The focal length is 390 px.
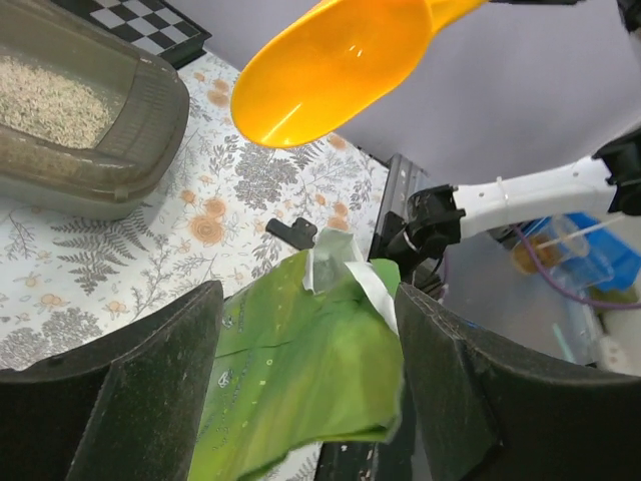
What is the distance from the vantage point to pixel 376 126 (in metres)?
0.821

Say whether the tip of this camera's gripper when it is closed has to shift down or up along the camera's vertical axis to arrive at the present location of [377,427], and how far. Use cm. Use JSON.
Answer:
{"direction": "down", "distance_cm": 3.9}

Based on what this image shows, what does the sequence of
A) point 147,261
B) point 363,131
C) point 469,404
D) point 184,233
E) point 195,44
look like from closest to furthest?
point 469,404, point 147,261, point 184,233, point 195,44, point 363,131

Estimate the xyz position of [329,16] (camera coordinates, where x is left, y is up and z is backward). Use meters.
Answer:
(-0.008, 0.112, -0.192)

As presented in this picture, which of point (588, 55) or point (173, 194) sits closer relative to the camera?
point (173, 194)

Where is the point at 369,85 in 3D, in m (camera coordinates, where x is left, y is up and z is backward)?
(-0.032, 0.089, -0.220)

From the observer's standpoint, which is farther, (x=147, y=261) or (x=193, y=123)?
(x=193, y=123)

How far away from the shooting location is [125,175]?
40.3 cm

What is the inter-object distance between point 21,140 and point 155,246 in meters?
0.170

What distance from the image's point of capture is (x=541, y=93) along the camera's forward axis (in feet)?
2.269

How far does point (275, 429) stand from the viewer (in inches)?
6.13

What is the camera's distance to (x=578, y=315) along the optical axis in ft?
2.831

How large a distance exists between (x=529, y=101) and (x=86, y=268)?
75.5cm

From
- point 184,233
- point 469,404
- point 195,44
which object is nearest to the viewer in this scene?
point 469,404

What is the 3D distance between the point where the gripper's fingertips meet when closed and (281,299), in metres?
0.119

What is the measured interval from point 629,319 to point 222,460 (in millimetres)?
1004

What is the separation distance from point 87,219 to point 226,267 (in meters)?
0.169

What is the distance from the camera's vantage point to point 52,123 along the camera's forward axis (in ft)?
1.538

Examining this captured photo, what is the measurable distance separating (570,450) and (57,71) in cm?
66.8

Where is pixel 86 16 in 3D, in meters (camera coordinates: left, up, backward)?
(0.337, 0.339, -0.578)

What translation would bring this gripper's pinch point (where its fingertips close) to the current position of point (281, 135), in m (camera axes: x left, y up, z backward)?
(0.015, 0.076, -0.060)

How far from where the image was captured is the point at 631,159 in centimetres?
36.8

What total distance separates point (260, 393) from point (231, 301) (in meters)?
0.105

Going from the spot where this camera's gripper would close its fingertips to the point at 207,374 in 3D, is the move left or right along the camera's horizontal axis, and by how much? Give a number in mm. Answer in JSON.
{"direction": "left", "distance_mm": 34}

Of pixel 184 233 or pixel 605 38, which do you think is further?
pixel 605 38

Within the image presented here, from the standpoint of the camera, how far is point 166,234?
1.595 ft

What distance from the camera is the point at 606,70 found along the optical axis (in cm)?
64.2
